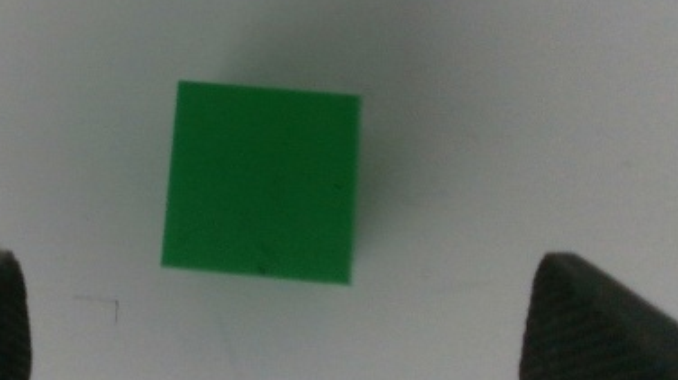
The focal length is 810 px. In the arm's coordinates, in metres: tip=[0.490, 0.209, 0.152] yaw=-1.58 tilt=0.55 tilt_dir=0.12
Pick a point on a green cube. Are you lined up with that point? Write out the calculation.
Green cube: at (260, 179)
Where the gripper would land: (289, 286)
Offset right in the picture ≈ -0.006 m
Offset up in the picture ≈ 0.029 m
Picture right, in the arm's axes = (cos(yaw), sin(yaw)) = (cos(-1.58), sin(-1.58)) = (-0.009, -1.000)
Picture up, in the arm's axes = (-sin(yaw), cos(yaw)) = (1.000, -0.009)
Move = offset right × picture right + offset up × picture up = -0.006 × (-0.009, -1.000) + 0.029 × (1.000, -0.009) = (0.029, 0.006) m
Goal = tip + move = (0.490, 0.209) + (0.029, 0.006) = (0.519, 0.215) m
Distance to move = √(0.029² + 0.006²) = 0.030 m
Lined up (within 0.02 m)? 0.030 ≥ 0.02, so no
